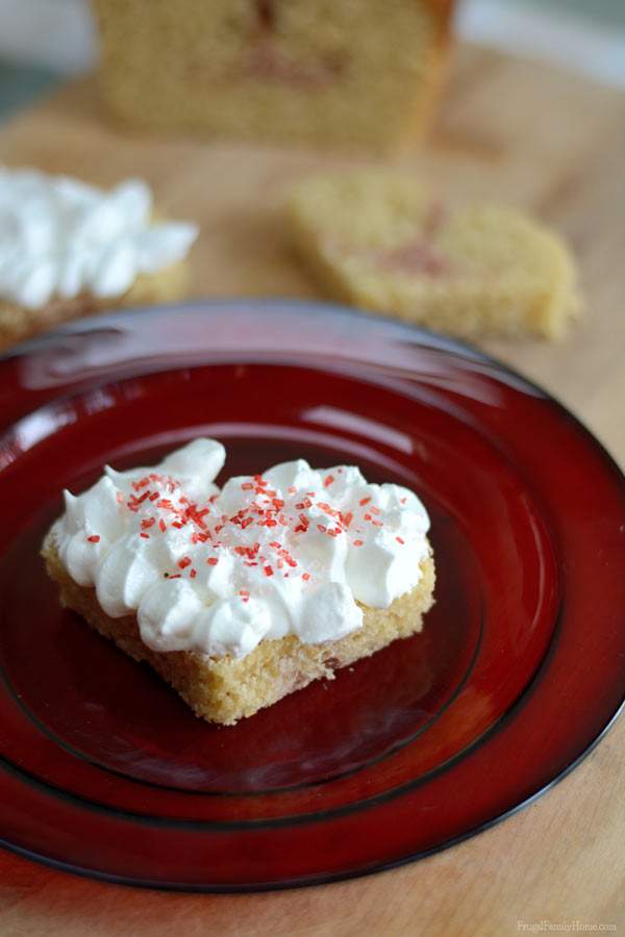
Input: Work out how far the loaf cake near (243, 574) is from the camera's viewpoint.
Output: Relative to the camera, the loaf cake near (243, 574) sits at a depth of 449 mm.
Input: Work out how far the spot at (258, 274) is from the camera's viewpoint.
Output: Relative to the camera, the spot at (258, 274) sits at a depth of 662 mm.
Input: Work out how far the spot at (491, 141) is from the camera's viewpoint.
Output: Relative to the camera, the spot at (491, 141) sits at a depth of 759 mm.
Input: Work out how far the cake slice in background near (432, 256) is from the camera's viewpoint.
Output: Relative to the camera, the cake slice in background near (432, 256) sits at a depth of 641 mm.
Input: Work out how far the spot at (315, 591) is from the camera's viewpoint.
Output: Relative to the camera, the spot at (315, 591) sits at a depth of 449 mm.
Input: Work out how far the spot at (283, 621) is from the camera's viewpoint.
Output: Relative to the camera, the spot at (283, 621) sits at a depth of 445 mm.
